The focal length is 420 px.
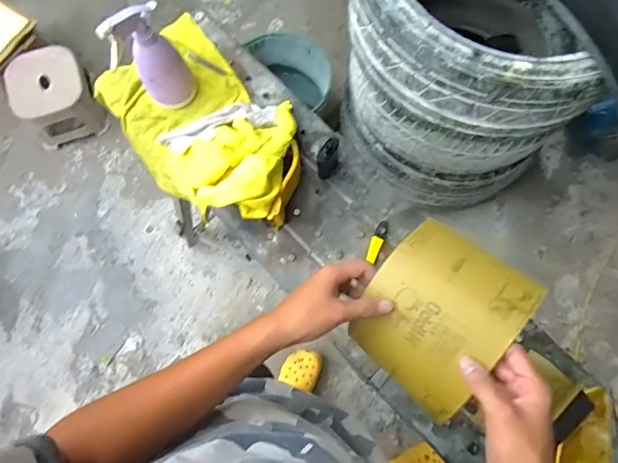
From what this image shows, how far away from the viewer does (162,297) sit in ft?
4.32

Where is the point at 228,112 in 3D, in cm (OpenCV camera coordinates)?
(-14.3, -21.2, 73.4)

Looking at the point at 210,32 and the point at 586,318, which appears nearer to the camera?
the point at 210,32

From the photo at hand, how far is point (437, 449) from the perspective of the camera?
622mm

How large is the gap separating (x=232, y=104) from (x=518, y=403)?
0.62 metres

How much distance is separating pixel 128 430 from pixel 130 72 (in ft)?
2.01

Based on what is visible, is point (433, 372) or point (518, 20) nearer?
point (433, 372)

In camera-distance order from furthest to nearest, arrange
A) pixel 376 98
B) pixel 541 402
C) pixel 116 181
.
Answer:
pixel 116 181, pixel 376 98, pixel 541 402

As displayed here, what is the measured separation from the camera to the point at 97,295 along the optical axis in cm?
131.3

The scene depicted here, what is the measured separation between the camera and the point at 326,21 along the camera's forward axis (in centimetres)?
161.8

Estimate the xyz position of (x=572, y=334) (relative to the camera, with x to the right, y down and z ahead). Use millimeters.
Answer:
(824, 319, 1335)

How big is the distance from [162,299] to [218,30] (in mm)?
845

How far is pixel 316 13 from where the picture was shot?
1607mm

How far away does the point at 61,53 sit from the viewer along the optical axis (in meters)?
1.34

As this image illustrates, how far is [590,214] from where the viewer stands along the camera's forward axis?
142.5 cm

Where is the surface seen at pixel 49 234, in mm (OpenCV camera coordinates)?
(-833, 7, 1351)

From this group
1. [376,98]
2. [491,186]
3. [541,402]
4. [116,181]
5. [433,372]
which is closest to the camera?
[541,402]

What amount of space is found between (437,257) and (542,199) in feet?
3.93

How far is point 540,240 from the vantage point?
1410 mm

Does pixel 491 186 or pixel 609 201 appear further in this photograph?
pixel 609 201

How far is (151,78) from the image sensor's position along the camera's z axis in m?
0.66

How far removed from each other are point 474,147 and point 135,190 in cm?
105.5

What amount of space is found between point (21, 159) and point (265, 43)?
0.90 metres
